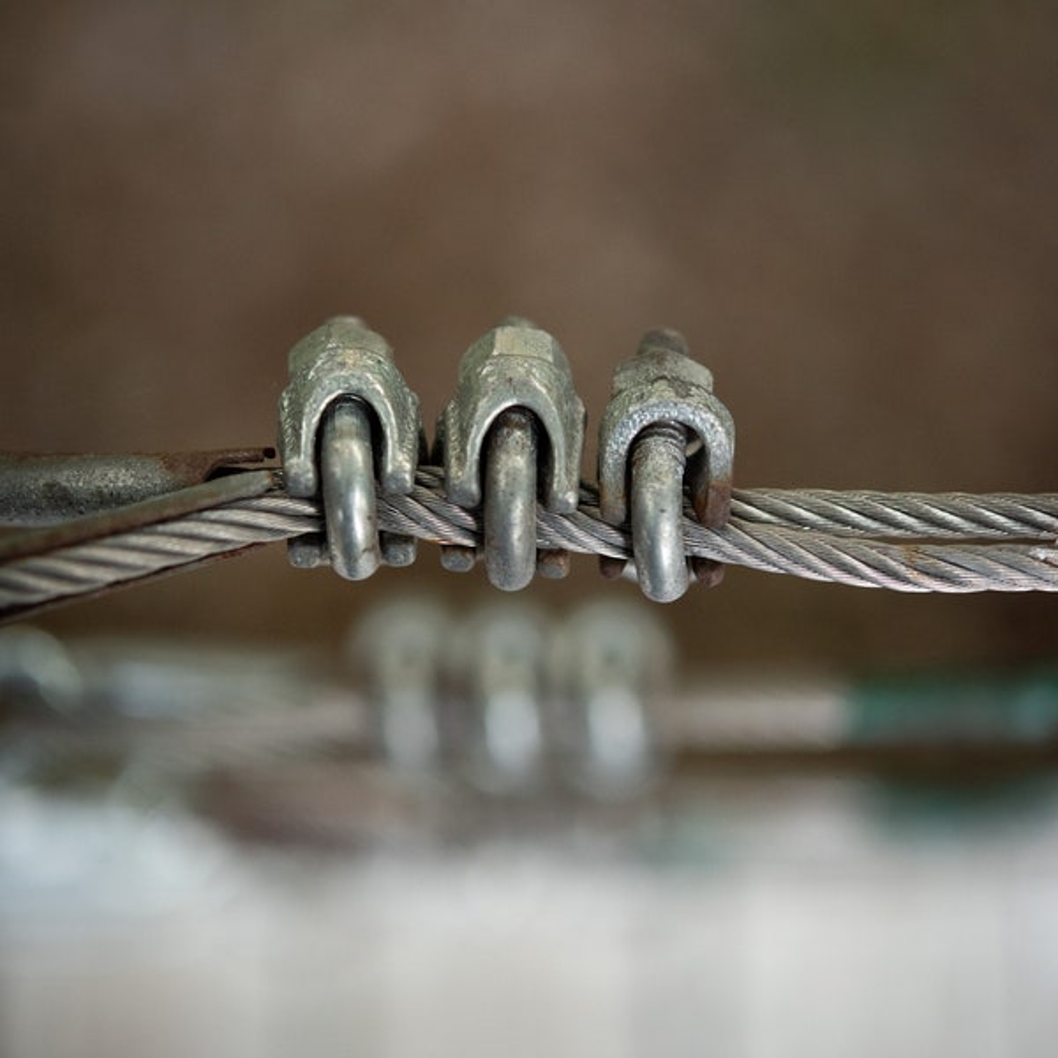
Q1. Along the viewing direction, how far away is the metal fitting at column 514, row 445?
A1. I'd say 19.7 inches.

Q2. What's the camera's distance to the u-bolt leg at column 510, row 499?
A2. 19.7 inches or so.

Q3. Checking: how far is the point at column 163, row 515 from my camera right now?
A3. Its depth is about 19.5 inches.

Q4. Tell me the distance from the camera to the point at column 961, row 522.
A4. About 20.2 inches from the camera.

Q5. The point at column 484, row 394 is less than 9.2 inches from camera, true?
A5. no

